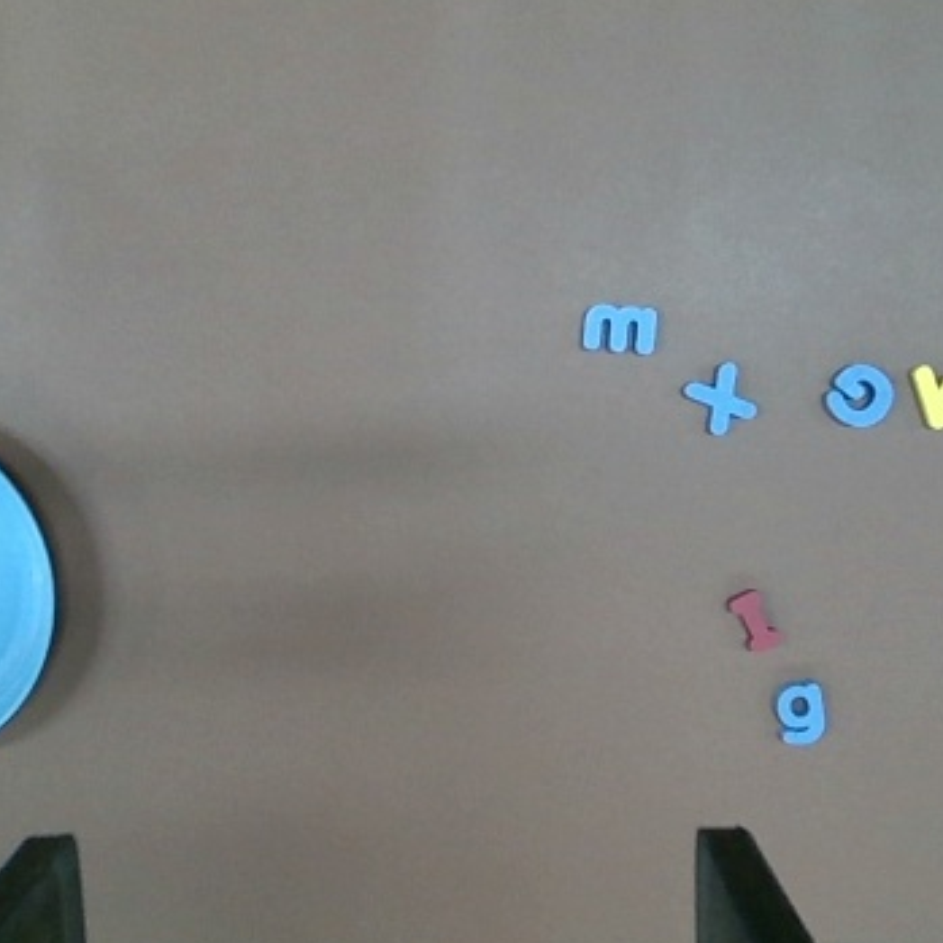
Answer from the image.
For pointing at the blue letter at (x=625, y=328), the required shift in the wrist image is up.
Centering the tool tip on the blue letter at (x=625, y=328) calls for a sideways translation of 0.100 metres to the right.
Along where the gripper points, the separation between its tips and the blue letter at (x=625, y=328) is 0.392 metres.
